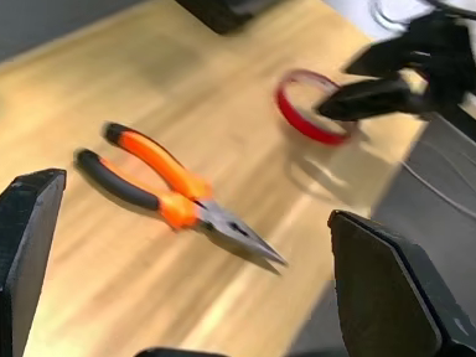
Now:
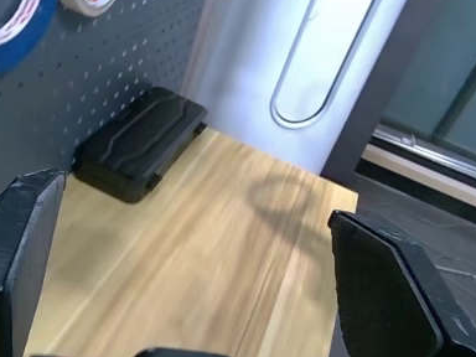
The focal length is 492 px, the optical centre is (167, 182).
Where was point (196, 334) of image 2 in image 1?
[255, 152]
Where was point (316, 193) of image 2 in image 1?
hidden
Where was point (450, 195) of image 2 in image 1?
out of view
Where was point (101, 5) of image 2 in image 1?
out of view
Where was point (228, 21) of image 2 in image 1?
out of view
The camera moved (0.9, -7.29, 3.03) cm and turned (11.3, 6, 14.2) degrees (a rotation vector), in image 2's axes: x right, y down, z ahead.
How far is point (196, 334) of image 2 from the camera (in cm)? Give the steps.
Match in image 1: (255, 152)
Lens distortion: small
Corrected for the turn = (255, 152) rotated by (-11.3, -6, -14.2) degrees = (205, 234)
Disparity in y = 234 - 334 = -100 px
Pixels from centre = 234 - 182 = 52 px
Depth = (focal length × move down - pixels from centre × move ahead) / disparity = (492 × (-7.29) - 52 × 3.03) / (-100) = (-3586.68 - 157.56) / (-100) = -3744.24 / (-100) = 37.4 cm
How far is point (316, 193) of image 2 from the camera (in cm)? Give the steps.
Match in image 1: hidden, so can't triangulate
Depth by eye ≈ 53.5 cm
